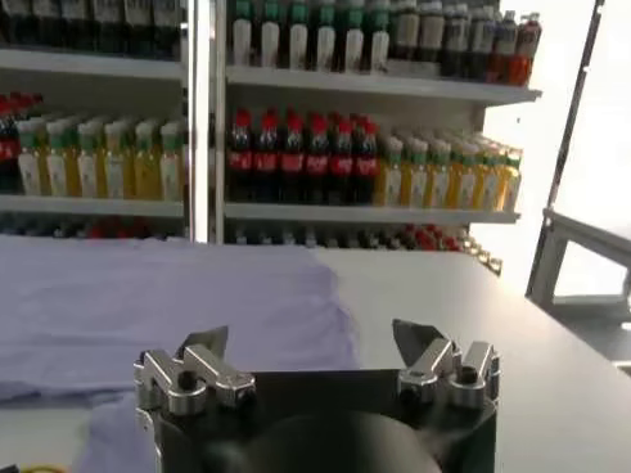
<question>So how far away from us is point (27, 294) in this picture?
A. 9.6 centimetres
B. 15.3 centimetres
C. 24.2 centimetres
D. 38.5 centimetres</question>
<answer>D</answer>
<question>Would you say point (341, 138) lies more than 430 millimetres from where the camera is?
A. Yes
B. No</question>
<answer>A</answer>
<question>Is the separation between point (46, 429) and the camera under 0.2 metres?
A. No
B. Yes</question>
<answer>A</answer>
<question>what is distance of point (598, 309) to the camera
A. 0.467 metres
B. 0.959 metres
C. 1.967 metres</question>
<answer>C</answer>
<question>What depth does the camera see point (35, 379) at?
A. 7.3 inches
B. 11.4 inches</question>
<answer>B</answer>
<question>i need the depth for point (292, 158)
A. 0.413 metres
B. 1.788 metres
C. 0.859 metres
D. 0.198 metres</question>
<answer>C</answer>
